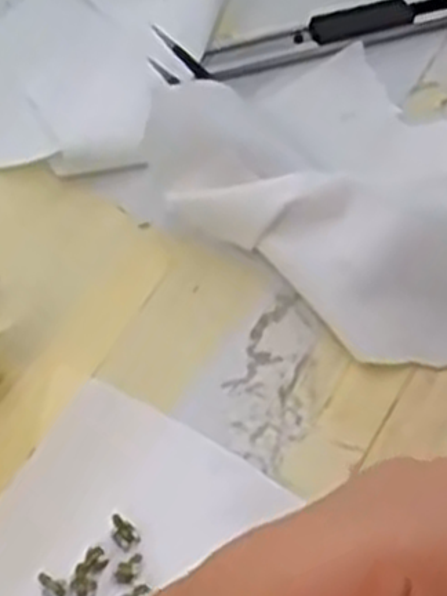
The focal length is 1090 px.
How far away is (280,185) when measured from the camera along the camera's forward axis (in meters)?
0.289

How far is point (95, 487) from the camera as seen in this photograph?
26.2cm

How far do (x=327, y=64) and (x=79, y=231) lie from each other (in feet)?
0.330

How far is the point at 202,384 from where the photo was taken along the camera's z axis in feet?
0.927

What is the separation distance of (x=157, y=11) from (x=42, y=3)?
38mm

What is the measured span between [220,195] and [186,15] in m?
0.083

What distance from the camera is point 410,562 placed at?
6.39 inches

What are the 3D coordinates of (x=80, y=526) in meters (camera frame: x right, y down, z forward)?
(-0.034, 0.054, 0.256)

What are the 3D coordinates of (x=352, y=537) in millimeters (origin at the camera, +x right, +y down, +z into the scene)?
(19, 36, 165)

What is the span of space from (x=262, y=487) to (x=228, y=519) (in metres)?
0.012

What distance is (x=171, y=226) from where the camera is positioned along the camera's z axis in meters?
0.307

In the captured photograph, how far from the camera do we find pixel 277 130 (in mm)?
314

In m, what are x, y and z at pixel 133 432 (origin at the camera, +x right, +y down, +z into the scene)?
(-0.023, 0.034, 0.272)

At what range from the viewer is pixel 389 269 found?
291 millimetres

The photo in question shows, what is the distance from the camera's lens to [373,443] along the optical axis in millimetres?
275

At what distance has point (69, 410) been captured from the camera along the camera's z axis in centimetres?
27.2
